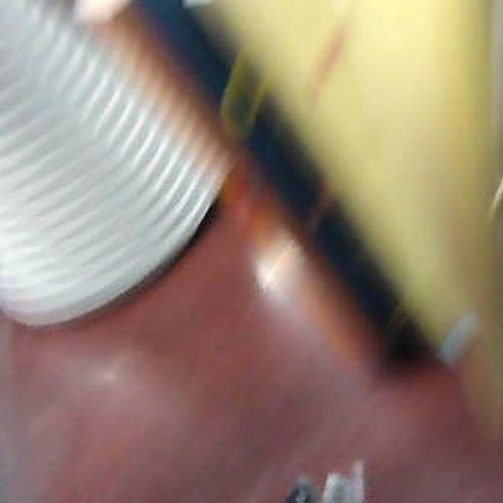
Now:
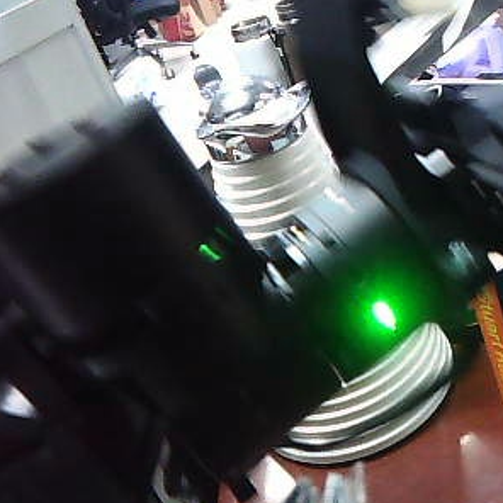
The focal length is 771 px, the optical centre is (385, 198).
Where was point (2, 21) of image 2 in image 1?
out of view
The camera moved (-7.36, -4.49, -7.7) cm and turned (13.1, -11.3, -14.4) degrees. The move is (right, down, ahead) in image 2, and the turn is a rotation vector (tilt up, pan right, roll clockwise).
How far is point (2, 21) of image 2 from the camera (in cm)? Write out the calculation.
In image 1: out of view, so can't triangulate
Estimated depth ≈ 202.4 cm
